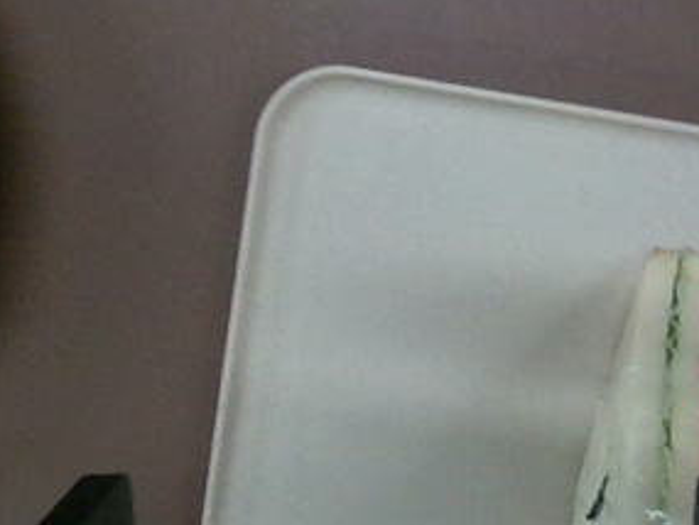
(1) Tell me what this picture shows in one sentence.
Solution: It shows the corner of a pale tray on a brownish surface, with what looks like a wrapped sandwich partly in view on the right.
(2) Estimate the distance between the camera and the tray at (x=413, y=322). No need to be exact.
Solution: The tray at (x=413, y=322) has a depth from the camera of 40 centimetres.
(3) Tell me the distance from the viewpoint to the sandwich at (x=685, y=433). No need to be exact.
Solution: In camera coordinates, the sandwich at (x=685, y=433) has a depth of 33 centimetres.
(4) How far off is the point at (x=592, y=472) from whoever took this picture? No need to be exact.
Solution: The z-distance from the camera to the point at (x=592, y=472) is 35 centimetres.
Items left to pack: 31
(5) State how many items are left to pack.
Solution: 31 items
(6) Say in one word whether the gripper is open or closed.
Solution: Open
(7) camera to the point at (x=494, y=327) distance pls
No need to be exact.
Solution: The z-distance from the camera to the point at (x=494, y=327) is 39 centimetres.
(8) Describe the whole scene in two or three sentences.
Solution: A pale tray with a rounded corner and a raised rim rests on a plain brownish surface. At the right edge of the view, a wrapped item that looks like a sandwich with a green filling sits on the tray. Dark shapes that look like parts of a gripper poke in near the bottom.
